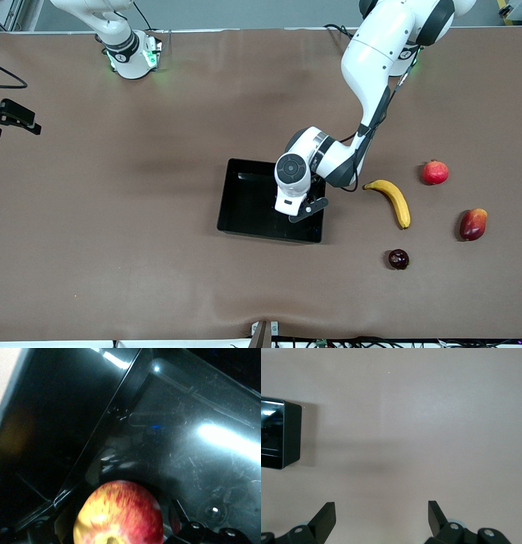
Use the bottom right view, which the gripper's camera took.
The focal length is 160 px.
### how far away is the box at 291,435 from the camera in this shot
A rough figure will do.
566 mm

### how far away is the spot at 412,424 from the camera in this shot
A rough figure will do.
584 mm

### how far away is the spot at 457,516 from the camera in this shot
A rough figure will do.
624 mm

